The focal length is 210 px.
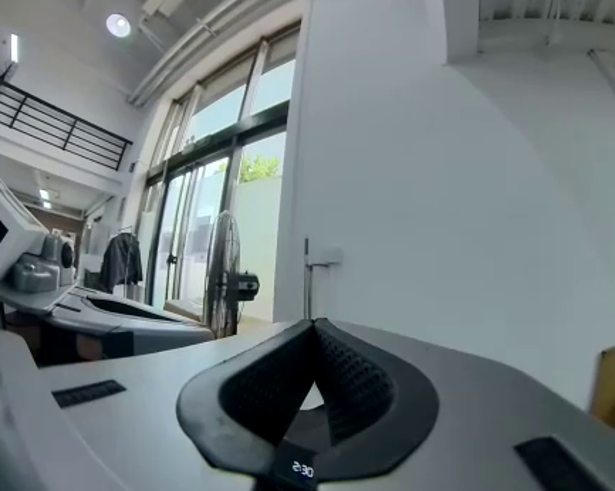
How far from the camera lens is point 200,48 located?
7.395ft

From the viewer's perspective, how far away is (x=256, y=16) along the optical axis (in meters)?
1.81

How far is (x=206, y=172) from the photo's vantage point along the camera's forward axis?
2210 mm

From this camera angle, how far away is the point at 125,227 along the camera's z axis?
2791 millimetres

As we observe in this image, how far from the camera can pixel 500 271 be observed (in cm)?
72.5

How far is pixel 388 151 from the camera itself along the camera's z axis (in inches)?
39.37

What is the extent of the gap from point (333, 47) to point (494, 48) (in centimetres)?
116.8

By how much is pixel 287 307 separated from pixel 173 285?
1.70m

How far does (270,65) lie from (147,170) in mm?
2598

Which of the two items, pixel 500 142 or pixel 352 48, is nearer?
pixel 500 142

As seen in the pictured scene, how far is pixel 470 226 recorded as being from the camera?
79.9cm

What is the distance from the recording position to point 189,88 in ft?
9.49

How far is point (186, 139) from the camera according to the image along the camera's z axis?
7.894ft

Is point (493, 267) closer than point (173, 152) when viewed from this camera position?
Yes

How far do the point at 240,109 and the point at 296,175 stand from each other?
4.652 ft

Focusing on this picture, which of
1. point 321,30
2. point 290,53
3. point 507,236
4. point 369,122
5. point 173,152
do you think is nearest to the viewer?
point 507,236

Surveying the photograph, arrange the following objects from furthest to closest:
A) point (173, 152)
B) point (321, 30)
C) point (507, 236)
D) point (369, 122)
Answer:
point (173, 152) > point (321, 30) > point (369, 122) > point (507, 236)

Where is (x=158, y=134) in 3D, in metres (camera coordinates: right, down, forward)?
(-2.639, -1.832, 3.026)

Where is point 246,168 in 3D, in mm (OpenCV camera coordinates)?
(-585, -715, 1903)

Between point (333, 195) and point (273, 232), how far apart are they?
65.9cm

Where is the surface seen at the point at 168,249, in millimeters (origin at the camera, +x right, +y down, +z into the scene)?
(-1674, 83, 2387)

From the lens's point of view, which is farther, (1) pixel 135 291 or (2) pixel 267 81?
(1) pixel 135 291

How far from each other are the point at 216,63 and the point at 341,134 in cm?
298.4
